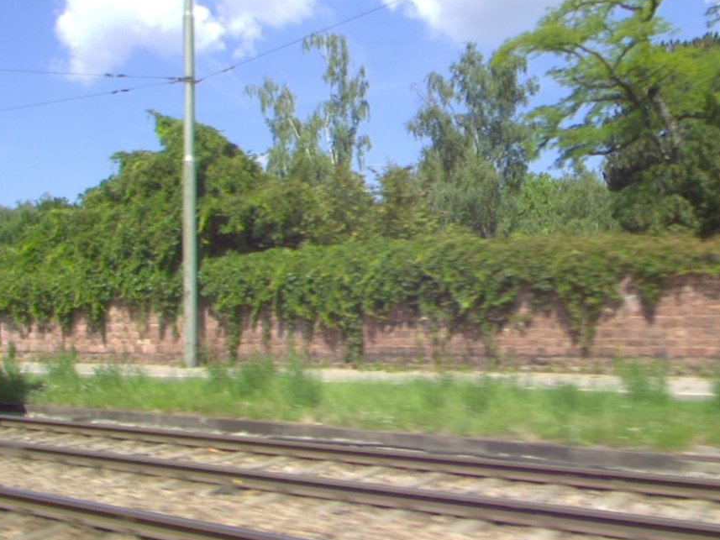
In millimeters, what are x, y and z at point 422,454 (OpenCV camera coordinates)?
(666, 1896, 8697)

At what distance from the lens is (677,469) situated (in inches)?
284

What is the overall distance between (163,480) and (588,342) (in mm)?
9722

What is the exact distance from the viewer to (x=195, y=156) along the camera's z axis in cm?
2065

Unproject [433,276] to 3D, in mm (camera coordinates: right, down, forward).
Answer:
(1530, 142, 16899)

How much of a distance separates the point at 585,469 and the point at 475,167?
31.6 meters

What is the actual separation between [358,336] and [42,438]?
8.22 m

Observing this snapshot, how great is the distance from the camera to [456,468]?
7.83 metres

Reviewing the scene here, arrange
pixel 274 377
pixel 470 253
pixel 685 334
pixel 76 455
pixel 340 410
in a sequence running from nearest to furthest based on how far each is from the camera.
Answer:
1. pixel 76 455
2. pixel 340 410
3. pixel 274 377
4. pixel 685 334
5. pixel 470 253

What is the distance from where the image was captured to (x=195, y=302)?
66.9ft

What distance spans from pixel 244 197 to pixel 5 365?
9169 mm

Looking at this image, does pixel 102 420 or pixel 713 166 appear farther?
pixel 713 166

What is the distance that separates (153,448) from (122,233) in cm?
1292

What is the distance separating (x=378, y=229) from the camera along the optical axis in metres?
21.3

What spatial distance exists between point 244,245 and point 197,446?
1102 centimetres

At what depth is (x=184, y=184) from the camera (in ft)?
68.9

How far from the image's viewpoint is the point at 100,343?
76.0 feet

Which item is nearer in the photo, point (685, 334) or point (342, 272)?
point (685, 334)

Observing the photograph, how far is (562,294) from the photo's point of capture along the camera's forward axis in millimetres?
15415

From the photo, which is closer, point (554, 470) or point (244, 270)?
point (554, 470)

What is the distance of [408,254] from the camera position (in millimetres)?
17413

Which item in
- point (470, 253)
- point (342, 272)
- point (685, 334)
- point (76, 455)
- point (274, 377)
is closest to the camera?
point (76, 455)

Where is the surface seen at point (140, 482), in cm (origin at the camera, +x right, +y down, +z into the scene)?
(-203, 191, 775)
